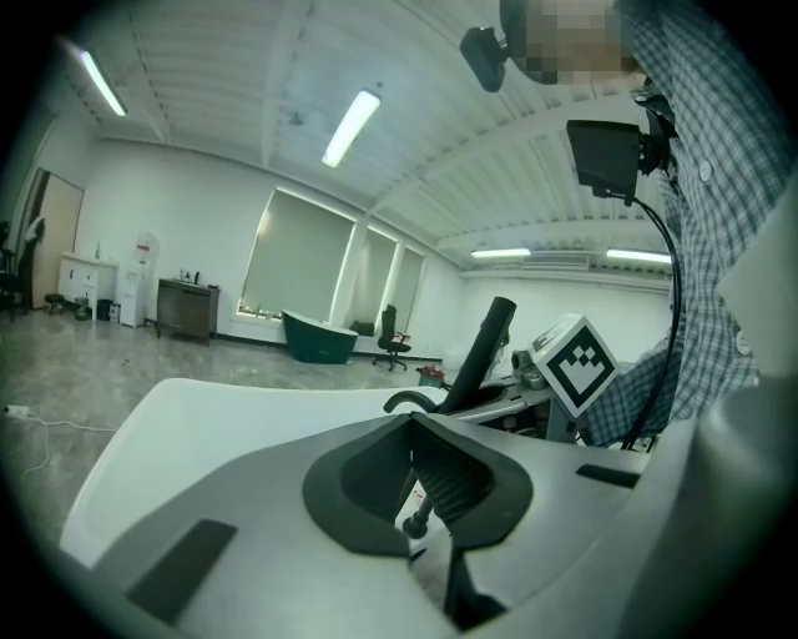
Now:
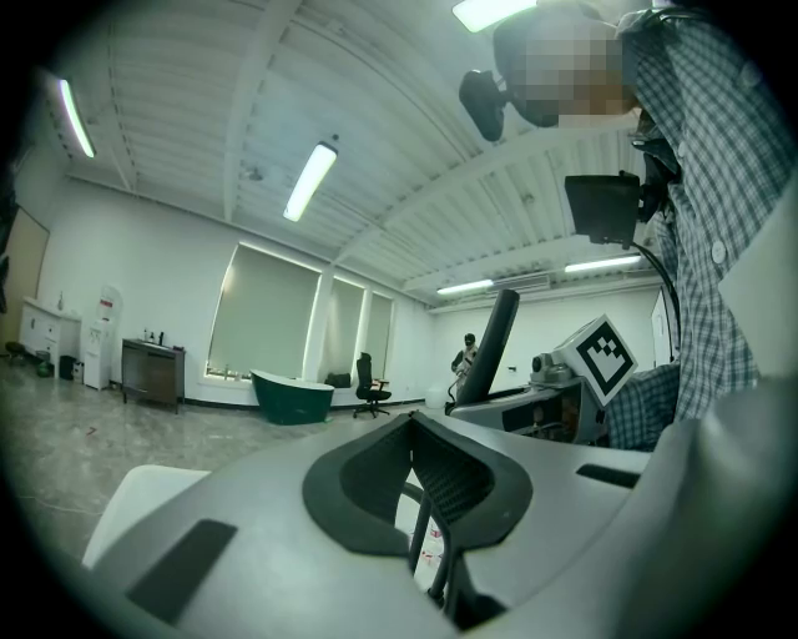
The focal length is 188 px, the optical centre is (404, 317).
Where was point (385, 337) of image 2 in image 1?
[413, 293]
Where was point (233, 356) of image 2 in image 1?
[266, 296]
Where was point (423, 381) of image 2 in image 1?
[443, 341]
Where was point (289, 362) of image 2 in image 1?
[318, 306]
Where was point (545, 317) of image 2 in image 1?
[580, 300]
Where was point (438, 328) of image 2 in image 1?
[467, 292]
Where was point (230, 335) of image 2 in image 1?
[263, 276]
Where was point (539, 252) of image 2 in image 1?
[583, 229]
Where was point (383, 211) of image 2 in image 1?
[424, 162]
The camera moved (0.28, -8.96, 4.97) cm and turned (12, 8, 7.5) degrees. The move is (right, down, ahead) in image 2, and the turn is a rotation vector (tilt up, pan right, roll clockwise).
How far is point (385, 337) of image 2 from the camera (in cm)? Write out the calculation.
Match in image 1: (413, 293)
Lens distortion: small
With the camera's turn undone = (413, 293) rotated by (-12, -8, -7.5) degrees = (386, 333)
Parallax in y = 333 - 337 = -4 px, too small to triangulate
Depth by eye: about 456.2 cm
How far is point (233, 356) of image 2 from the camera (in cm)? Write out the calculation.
Match in image 1: (266, 296)
Lens distortion: too large to triangulate
Depth by eye: about 244.9 cm
